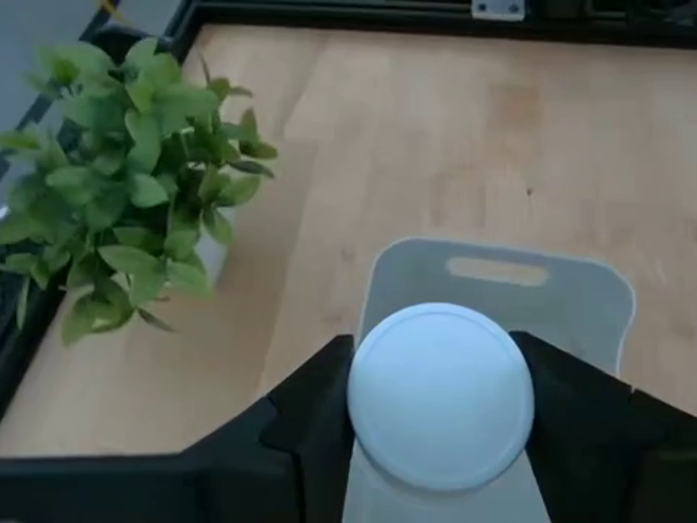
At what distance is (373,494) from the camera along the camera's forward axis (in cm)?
26.4

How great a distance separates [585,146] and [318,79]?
9.54 inches

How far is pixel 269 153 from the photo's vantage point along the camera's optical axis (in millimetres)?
262

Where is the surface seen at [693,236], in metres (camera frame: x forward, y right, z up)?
(0.321, 0.250, 0.018)

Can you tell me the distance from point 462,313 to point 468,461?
2.6cm

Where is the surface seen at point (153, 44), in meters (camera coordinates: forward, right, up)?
(0.226, -0.090, 0.101)

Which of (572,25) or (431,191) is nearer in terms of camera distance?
(431,191)

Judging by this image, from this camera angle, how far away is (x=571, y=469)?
2.86 inches

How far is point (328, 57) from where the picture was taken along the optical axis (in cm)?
45.1

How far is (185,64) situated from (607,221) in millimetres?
407

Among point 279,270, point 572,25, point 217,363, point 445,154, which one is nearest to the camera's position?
point 217,363

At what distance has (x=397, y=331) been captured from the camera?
0.089 metres

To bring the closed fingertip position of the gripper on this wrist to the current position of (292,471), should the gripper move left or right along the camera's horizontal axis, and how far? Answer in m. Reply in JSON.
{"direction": "left", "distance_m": 0.025}

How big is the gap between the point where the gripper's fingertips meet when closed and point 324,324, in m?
0.215

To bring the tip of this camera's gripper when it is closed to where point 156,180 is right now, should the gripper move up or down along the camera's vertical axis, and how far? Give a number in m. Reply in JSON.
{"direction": "up", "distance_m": 0.057}

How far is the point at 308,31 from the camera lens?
0.472 metres

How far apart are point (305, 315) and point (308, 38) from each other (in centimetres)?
29.3

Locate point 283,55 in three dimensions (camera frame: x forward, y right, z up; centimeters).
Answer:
(45.8, -6.1, 19.7)

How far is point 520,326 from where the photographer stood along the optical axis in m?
0.295

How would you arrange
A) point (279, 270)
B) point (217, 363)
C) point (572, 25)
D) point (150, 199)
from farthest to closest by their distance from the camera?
point (572, 25)
point (279, 270)
point (217, 363)
point (150, 199)

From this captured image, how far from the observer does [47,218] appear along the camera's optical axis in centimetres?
22.3

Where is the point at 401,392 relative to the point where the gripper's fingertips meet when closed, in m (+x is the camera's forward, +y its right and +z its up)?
(-0.025, -0.009, -0.003)

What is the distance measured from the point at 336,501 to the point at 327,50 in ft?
1.469

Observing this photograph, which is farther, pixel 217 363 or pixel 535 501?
pixel 217 363

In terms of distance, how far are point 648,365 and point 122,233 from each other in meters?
0.312

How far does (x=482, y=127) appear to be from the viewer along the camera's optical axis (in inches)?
15.37
